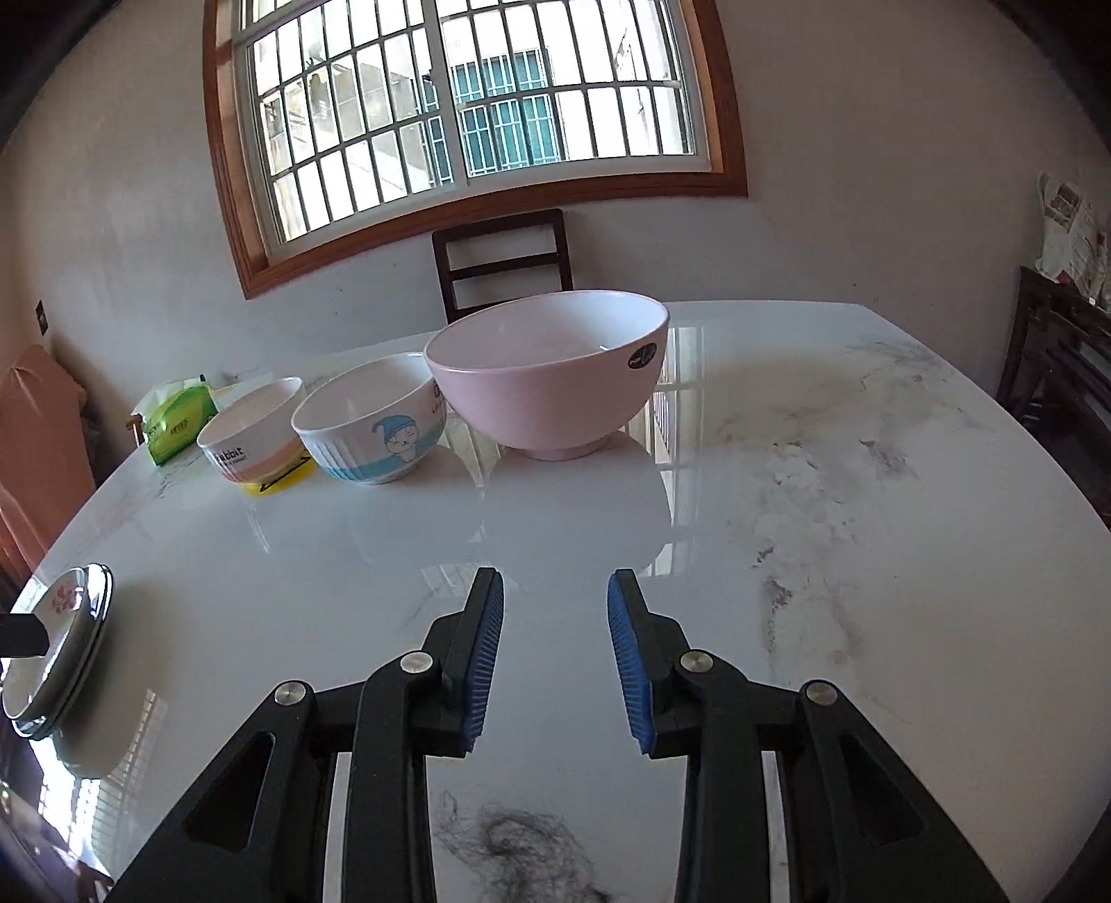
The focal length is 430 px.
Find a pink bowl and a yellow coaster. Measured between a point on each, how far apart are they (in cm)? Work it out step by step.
Pink bowl: at (553, 371), depth ≈ 19.3 cm
Yellow coaster: at (303, 465), depth ≈ 32.6 cm
Gap in the image plane ≈ 22.1 cm
Depth gap = 32.6 − 19.3 = 13.3 cm
Straight-line distance = √(gap in the image plane² + depth gap²) = √(22.1² + 13.3²) = 25.8 cm
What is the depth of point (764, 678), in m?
0.14
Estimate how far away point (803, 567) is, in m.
0.17
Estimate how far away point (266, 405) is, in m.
0.34
